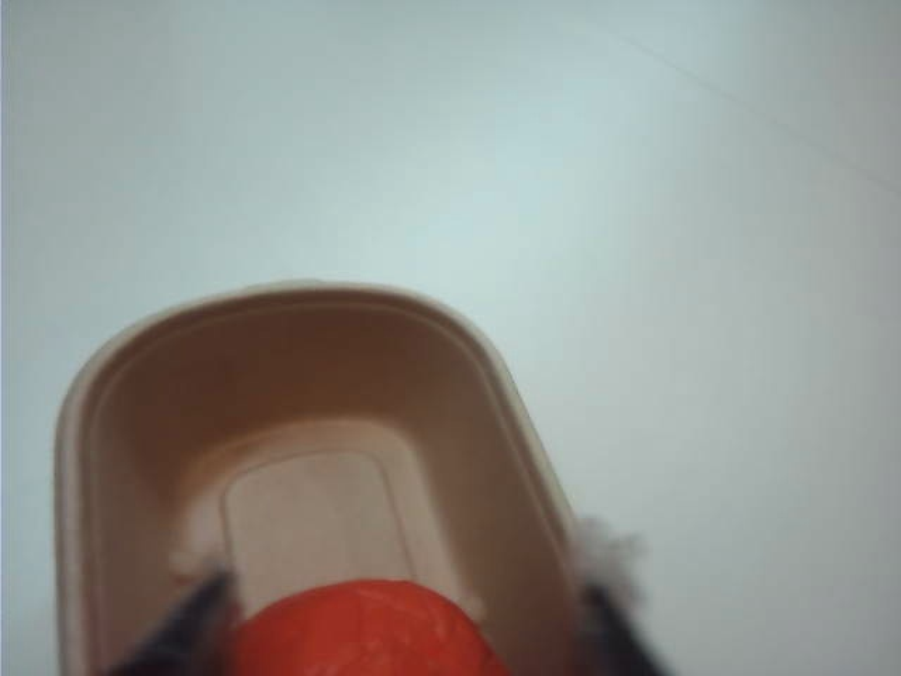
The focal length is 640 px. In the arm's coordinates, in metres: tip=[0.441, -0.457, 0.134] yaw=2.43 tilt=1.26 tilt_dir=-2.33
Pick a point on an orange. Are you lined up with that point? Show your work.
Orange: pixel (359, 635)
Spot straight below the gripper: (386, 648)
Gap right in the image ≈ -0.004 m
Gap up in the image ≈ 0.002 m
Image right, in the arm's axes = (cos(yaw), sin(yaw)) = (cos(2.43), sin(2.43)) = (-0.757, 0.653)
Image up, in the arm's axes = (-sin(yaw), cos(yaw)) = (-0.653, -0.757)
Move = gap right × image right + gap up × image up = -0.004 × (-0.757, 0.653) + 0.002 × (-0.653, -0.757) = (0.002, -0.004) m
New position = tip + move = (0.441, -0.457) + (0.002, -0.004) = (0.443, -0.461) m
Length of the move = √(0.002² + (-0.004)²) = 0.004 m
Lined up (within 0.02 m)? 0.004 < 0.02, so yes
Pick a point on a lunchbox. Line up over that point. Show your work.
Lunchbox: pixel (297, 299)
Spot straight below the gripper: (386, 648)
Gap right in the image ≈ -0.034 m
Gap up in the image ≈ 0.100 m
Image right, in the arm's axes = (cos(yaw), sin(yaw)) = (cos(2.43), sin(2.43)) = (-0.757, 0.653)
Image up, in the arm's axes = (-sin(yaw), cos(yaw)) = (-0.653, -0.757)
Move = gap right × image right + gap up × image up = -0.034 × (-0.757, 0.653) + 0.100 × (-0.653, -0.757) = (-0.040, -0.098) m
New position = tip + move = (0.441, -0.457) + (-0.040, -0.098) = (0.401, -0.555) m
Length of the move = √((-0.040)² + (-0.098)²) = 0.106 m
Lined up before moving (within 0.02 m)? 0.106 ≥ 0.02, so no
